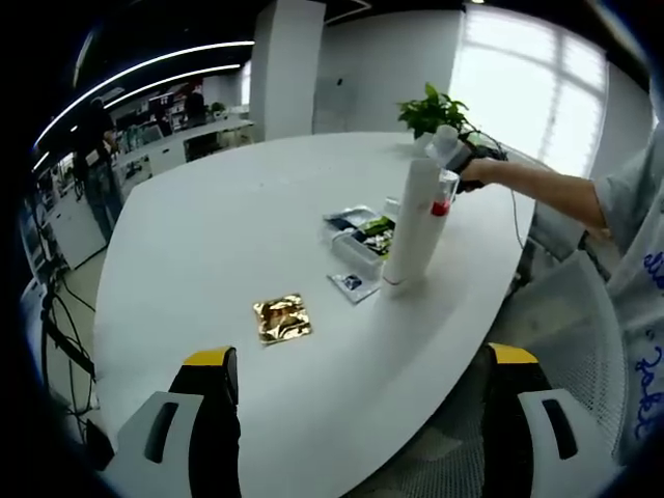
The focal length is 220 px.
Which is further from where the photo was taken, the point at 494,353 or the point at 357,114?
the point at 357,114

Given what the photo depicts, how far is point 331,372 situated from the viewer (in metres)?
0.208

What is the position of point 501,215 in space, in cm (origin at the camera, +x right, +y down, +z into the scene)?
(46.5, -12.8, 57.1)

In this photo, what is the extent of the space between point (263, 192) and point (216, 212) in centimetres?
13.1

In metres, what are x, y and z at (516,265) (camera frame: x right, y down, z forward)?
(0.351, 0.020, 0.381)

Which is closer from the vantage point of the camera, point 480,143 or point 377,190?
point 377,190

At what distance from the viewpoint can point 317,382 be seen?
19.8cm

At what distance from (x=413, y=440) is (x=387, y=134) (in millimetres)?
1624

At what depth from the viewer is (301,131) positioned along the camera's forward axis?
8.518ft

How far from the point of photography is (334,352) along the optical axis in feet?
0.747

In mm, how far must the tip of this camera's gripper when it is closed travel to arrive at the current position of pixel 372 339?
131

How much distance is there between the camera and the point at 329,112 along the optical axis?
276.6cm

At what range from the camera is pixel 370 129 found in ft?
8.413

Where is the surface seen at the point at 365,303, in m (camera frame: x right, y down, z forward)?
(0.016, 0.062, 0.284)

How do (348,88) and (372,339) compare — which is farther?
(348,88)

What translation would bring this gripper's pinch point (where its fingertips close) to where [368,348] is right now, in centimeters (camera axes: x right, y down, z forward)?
(2.0, 5.5, 11.1)

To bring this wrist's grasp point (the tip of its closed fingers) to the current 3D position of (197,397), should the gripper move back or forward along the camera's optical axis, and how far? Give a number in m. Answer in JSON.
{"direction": "back", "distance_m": 0.070}

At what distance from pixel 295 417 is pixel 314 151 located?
0.874 meters

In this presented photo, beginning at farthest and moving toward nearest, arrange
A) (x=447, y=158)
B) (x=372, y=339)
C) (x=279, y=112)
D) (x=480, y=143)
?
(x=279, y=112), (x=480, y=143), (x=447, y=158), (x=372, y=339)

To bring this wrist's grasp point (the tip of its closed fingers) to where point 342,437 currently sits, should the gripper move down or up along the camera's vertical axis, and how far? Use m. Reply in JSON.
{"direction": "down", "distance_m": 0.121}

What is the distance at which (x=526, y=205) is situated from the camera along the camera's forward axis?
28.02 inches

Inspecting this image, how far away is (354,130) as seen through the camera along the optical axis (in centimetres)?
271.8

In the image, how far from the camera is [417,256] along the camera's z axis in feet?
0.899

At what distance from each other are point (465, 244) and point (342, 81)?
3134 mm

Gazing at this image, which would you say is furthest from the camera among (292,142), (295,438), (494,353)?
(292,142)

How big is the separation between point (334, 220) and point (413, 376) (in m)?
0.308

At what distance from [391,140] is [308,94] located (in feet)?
6.355
